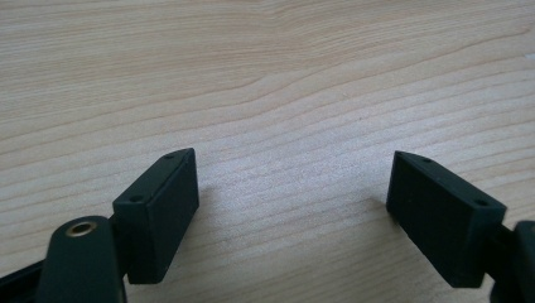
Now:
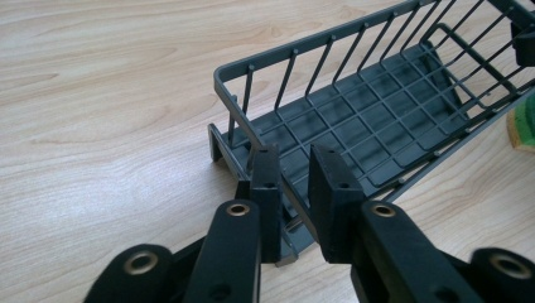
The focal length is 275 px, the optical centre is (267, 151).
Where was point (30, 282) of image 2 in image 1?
[170, 96]
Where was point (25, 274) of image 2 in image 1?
[165, 89]
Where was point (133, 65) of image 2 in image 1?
out of view
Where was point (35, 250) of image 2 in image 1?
[176, 69]
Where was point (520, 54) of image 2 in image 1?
moved
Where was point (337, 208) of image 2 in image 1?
on the gripper
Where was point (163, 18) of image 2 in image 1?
out of view
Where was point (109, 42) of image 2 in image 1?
out of view
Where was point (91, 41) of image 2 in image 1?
out of view
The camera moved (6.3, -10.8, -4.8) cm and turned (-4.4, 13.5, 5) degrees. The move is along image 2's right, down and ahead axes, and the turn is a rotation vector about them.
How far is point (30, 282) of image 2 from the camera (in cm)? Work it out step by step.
In image 1: (170, 96)
Lens distortion: small
With the camera's turn undone = (170, 96) rotated by (4.4, -13.5, -5) degrees = (80, 78)
Parallax in y = 78 - 282 = -204 px
Pixels from centre = 78 - 151 = -73 px
Depth = (focal length * move down - pixels from centre * move ahead) / parallax = (275 * (-10.8) - (-73) * (-4.8)) / (-204) = (-2970 - 350.4) / (-204) = -3320.4 / (-204) = 16.3 cm
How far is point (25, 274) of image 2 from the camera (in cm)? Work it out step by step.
In image 1: (165, 89)
Lens distortion: small
With the camera's turn undone = (165, 89) rotated by (4.4, -13.5, -5) degrees = (72, 70)
Parallax in y = 70 - 274 = -204 px
Pixels from centre = 70 - 151 = -81 px
Depth = (focal length * move down - pixels from centre * move ahead) / parallax = (275 * (-10.8) - (-81) * (-4.8)) / (-204) = (-2970 - 388.8) / (-204) = -3358.8 / (-204) = 16.5 cm
